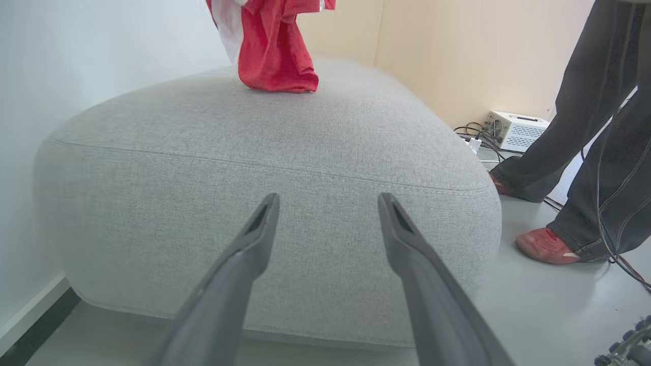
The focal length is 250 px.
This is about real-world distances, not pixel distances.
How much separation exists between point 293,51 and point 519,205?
908mm

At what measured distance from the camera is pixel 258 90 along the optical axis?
1.117ft

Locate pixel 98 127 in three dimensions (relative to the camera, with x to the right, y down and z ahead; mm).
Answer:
(-228, -67, 240)

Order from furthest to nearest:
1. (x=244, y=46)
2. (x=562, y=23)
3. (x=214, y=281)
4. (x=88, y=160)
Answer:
(x=562, y=23), (x=244, y=46), (x=88, y=160), (x=214, y=281)

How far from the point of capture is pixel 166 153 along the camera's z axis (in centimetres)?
23.2

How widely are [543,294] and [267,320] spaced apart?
605mm

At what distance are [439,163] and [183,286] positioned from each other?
295 mm

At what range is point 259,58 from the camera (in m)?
0.318

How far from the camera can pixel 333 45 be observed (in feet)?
3.822

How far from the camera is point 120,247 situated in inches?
9.45

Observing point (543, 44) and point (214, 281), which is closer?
point (214, 281)

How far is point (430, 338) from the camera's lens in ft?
0.214

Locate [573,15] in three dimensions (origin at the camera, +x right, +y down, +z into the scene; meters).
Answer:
(1.251, -0.906, 1.153)

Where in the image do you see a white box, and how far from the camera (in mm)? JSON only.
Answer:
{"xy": [513, 129], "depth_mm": 1267}

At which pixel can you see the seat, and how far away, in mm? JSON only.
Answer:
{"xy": [254, 168], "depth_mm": 235}

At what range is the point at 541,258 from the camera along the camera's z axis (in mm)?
598

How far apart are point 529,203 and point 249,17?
39.71 inches

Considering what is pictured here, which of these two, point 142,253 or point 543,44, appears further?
point 543,44

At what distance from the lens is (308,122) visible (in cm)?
28.4
